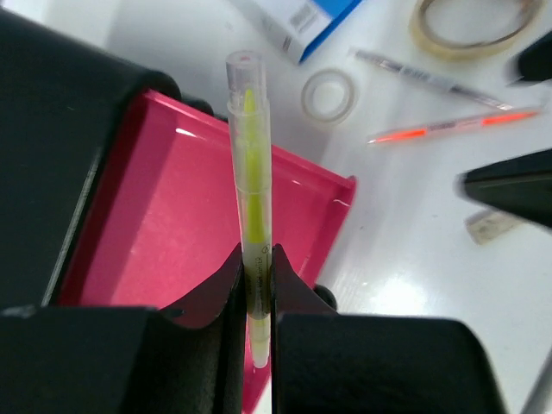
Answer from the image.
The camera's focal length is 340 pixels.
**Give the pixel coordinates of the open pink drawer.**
(172, 224)

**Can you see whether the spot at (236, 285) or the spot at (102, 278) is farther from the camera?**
The spot at (102, 278).

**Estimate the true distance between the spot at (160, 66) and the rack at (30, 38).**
I can't answer that: there isn't a rack in the photo.

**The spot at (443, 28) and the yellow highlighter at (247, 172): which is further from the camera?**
The spot at (443, 28).

